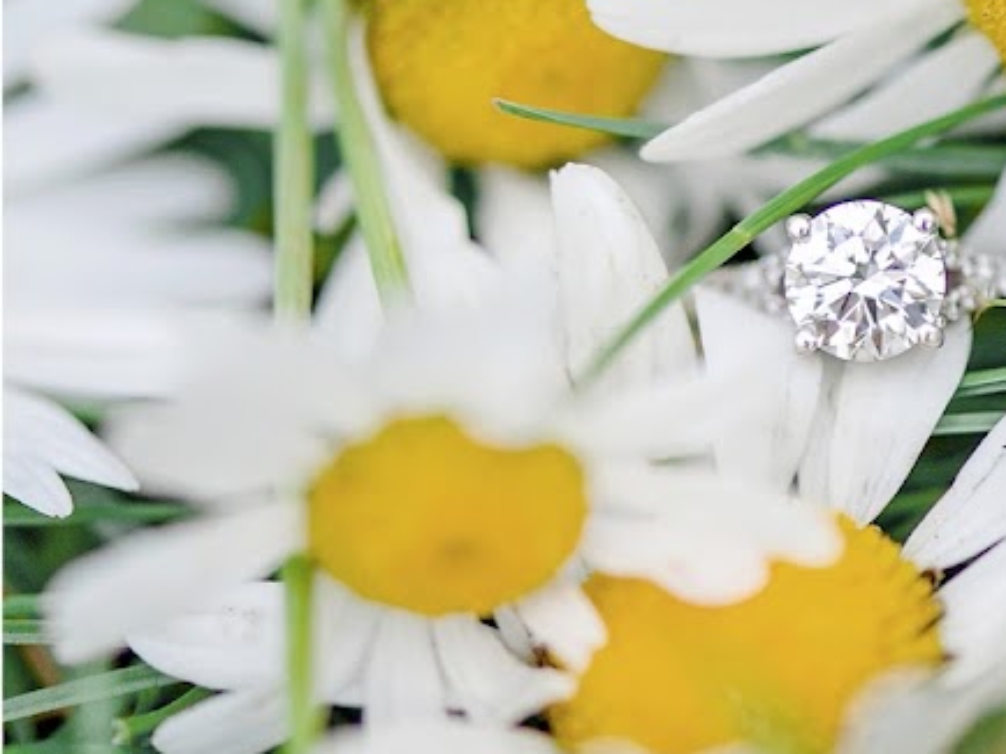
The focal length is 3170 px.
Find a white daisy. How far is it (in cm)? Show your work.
Location: (429, 493)
Opposite edges: (54, 639), (749, 388)
Span in the image = √((749 - 54)² + (639 - 388)²) = 739 px
Physical span ≈ 3.2 cm
Depth = focal length · physical span / span in the image = 3170 · 3.2 / 739 = 13.7 cm
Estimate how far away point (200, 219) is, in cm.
17.1
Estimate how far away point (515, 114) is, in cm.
15.0
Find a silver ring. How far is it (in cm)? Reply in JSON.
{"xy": [884, 281], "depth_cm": 14.9}
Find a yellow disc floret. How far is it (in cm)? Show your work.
Location: (752, 655)
Opposite edges: (552, 711), (932, 604)
Span in the image = √((932 - 552)² + (711 - 604)²) = 395 px
Physical span ≈ 1.7 cm
Depth = focal length · physical span / span in the image = 3170 · 1.7 / 395 = 13.6 cm
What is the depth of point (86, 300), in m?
0.163
